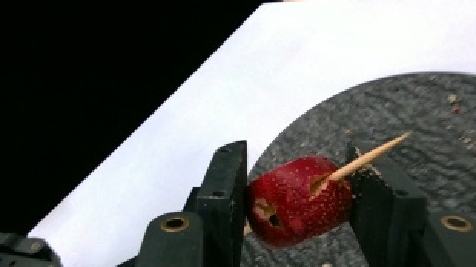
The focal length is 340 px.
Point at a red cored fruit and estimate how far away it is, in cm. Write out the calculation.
Position in the image: (300, 203)
Edges: (249, 222), (346, 179)
Apparent span = √((346 - 249)² + (222 - 179)²) = 106 px
Real span ≈ 2.9 cm
Depth = focal length × real span / apparent span = 340 × 2.9 / 106 = 9.3 cm
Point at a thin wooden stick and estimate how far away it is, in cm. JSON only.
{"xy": [366, 158], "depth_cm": 8.7}
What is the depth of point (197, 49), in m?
1.172
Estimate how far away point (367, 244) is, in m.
0.084
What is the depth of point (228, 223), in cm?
7.3
